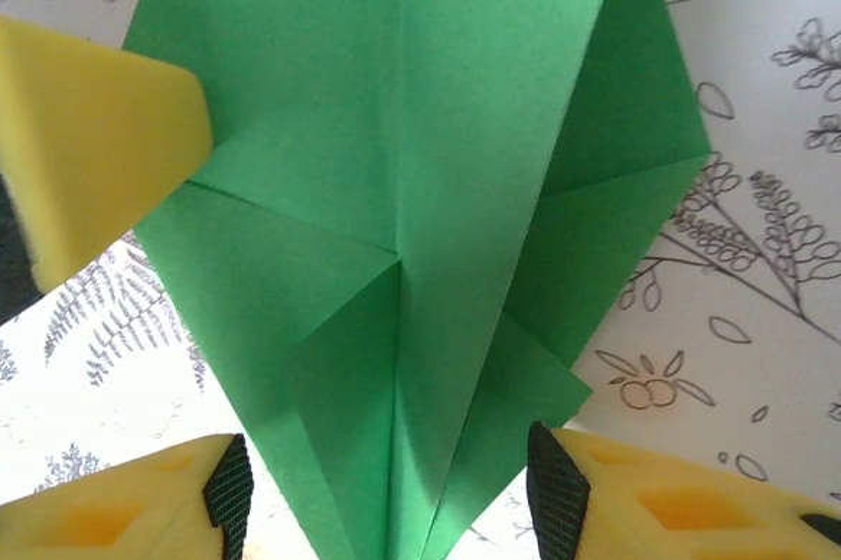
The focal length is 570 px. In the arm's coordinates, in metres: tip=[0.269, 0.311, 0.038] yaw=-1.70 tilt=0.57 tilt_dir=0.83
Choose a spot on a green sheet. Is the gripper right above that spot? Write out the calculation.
Green sheet: at (460, 140)
Going straight down, the gripper lands at: (419, 428)
Gap right in the image ≈ 0.010 m
Gap up in the image ≈ 0.052 m
Image right, in the arm's axes = (cos(yaw), sin(yaw)) = (cos(-1.70), sin(-1.70)) = (-0.129, -0.992)
Image up, in the arm's axes = (-sin(yaw), cos(yaw)) = (0.992, -0.129)
Move = gap right * image right + gap up * image up = 0.010 * (-0.129, -0.992) + 0.052 * (0.992, -0.129) = (0.050, -0.017) m
Goal = tip + move = (0.269, 0.311) + (0.050, -0.017) = (0.319, 0.294) m
Length of the move = sqrt(0.050^2 + (-0.017)^2) = 0.053 m
Lined up (within 0.02 m)? 0.053 >= 0.02, so no
